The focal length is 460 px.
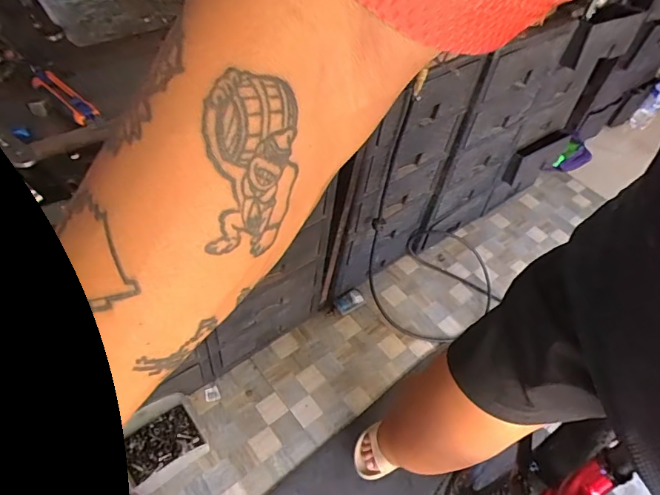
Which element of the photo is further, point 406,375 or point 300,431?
point 406,375

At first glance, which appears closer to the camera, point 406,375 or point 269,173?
point 269,173

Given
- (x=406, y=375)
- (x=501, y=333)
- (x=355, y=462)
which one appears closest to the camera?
(x=501, y=333)

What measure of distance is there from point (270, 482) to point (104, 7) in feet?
3.489

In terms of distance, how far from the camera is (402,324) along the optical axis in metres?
1.490

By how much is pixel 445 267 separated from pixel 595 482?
1.171 metres

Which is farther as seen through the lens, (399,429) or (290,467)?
(290,467)

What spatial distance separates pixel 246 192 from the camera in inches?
5.90

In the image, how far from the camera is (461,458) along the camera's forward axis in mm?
556

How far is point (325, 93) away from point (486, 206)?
5.887ft

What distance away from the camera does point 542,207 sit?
199.7 centimetres

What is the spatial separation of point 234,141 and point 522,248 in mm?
1820

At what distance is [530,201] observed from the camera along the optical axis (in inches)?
78.98

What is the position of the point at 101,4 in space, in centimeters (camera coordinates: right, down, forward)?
(-36.2, -38.6, 72.9)

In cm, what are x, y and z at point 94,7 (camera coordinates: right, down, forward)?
(-36.8, -37.6, 71.8)

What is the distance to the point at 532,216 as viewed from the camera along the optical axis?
6.442 ft

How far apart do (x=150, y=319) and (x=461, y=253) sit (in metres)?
1.659

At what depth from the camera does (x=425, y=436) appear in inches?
22.06

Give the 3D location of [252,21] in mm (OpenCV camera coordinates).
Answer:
(-22, -64, 131)

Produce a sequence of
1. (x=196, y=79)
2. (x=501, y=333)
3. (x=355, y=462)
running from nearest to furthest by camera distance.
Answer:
(x=196, y=79) → (x=501, y=333) → (x=355, y=462)

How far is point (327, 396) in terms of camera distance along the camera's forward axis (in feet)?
4.254

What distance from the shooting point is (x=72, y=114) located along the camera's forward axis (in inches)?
20.79

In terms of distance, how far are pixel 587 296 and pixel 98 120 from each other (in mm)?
544
